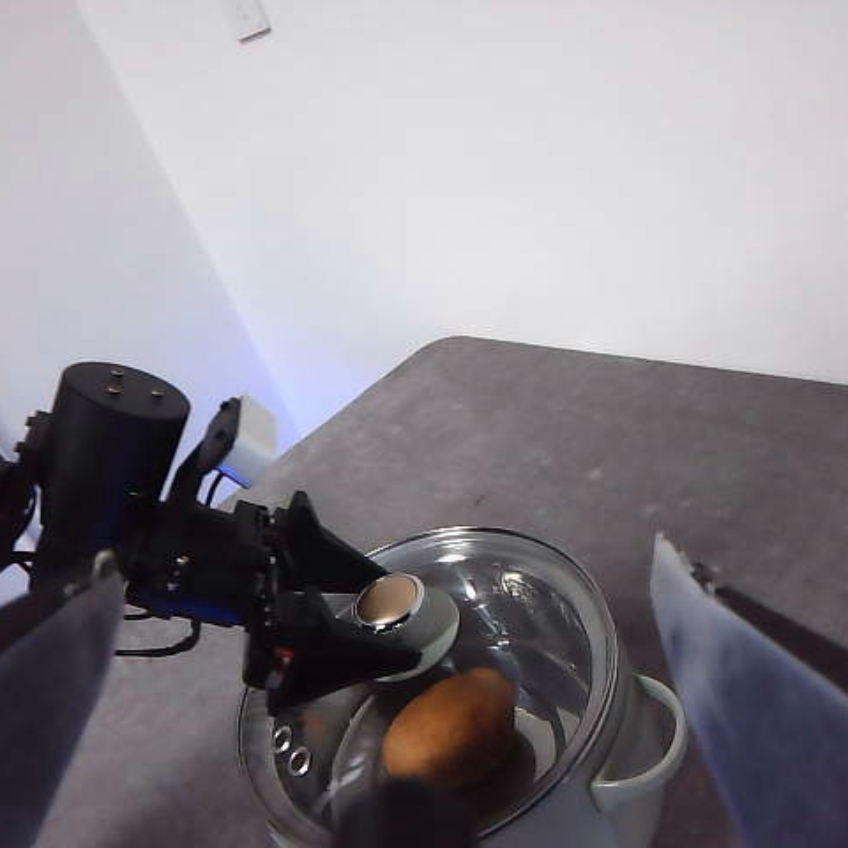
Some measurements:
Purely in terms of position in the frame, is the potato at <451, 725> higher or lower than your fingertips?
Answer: Lower
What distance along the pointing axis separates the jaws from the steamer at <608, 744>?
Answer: 199 mm
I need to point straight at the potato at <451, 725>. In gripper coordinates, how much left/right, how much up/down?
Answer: 37 mm right; 274 mm down
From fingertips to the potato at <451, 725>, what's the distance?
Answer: 386 mm
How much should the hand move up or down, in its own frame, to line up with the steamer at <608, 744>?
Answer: 223 mm down
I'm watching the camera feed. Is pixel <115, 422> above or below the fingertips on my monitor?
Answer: Above
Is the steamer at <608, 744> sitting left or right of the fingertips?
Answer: Right
